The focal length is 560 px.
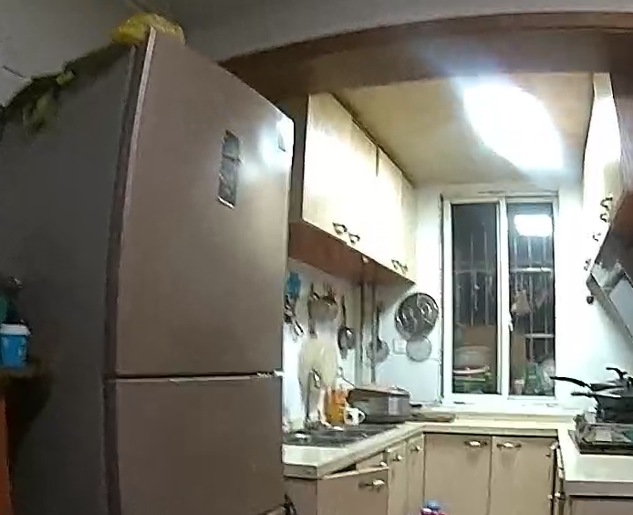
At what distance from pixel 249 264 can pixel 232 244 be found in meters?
0.084

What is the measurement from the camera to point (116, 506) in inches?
35.47

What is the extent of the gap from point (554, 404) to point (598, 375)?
37.5cm

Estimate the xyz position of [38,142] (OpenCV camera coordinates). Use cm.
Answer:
(-67.2, -30.8, 123.1)

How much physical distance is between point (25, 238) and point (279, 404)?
759 mm

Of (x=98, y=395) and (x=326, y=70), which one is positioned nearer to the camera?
(x=98, y=395)

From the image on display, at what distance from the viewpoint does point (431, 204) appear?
148.35 inches

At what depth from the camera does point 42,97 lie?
1.230 meters

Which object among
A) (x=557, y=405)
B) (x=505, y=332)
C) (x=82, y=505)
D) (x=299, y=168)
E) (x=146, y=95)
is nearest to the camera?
(x=82, y=505)

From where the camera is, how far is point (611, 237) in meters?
2.035

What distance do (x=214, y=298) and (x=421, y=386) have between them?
260.1 cm

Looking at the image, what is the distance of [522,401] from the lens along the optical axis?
3.368 m

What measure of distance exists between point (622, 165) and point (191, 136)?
1248mm

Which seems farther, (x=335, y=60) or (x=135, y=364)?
(x=335, y=60)

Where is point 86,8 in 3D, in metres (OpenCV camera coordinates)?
(-0.777, -0.872, 1.650)

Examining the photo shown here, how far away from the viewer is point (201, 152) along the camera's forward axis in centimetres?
118.4

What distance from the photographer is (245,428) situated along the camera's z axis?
4.094 ft

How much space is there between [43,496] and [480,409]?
291.8 cm

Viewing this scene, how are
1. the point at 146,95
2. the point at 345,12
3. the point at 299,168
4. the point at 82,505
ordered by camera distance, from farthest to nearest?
the point at 299,168 → the point at 345,12 → the point at 146,95 → the point at 82,505

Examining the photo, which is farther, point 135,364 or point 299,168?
point 299,168

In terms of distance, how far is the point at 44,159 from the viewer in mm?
1201

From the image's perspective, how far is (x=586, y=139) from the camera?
9.033ft

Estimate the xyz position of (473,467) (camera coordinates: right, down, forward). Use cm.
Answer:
(88.0, 116.2, 288.6)
